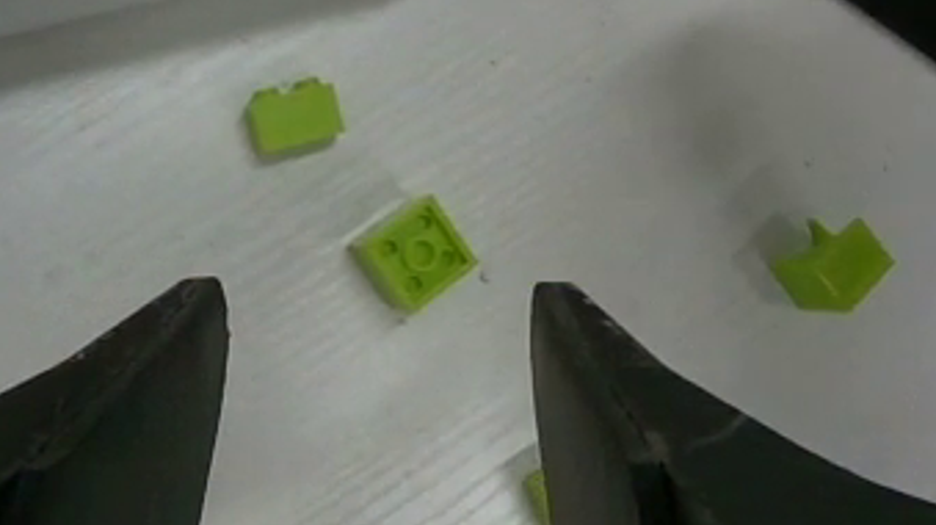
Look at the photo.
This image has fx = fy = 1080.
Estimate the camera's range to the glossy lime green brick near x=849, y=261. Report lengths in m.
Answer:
0.221
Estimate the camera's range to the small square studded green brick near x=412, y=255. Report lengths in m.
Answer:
0.200
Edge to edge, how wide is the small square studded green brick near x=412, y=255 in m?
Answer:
0.018
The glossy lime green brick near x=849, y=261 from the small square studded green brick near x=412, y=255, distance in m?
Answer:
0.092
